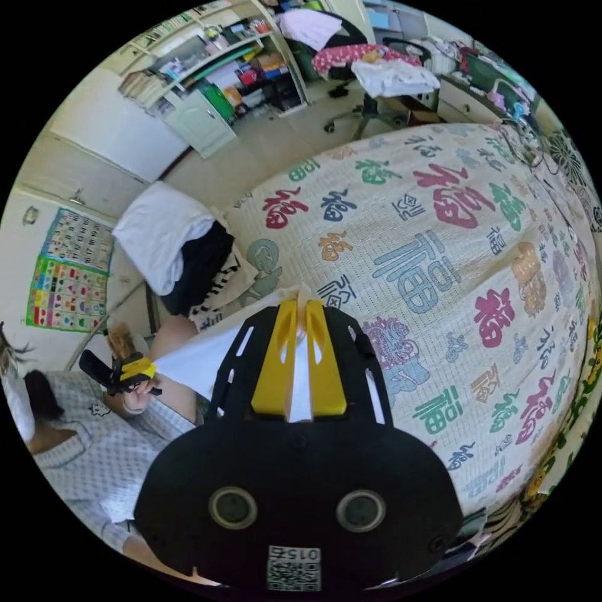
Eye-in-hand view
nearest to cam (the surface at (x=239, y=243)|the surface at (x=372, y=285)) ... the surface at (x=372, y=285)
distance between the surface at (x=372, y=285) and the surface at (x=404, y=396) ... 9.3 inches
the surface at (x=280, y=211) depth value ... 16.3 inches
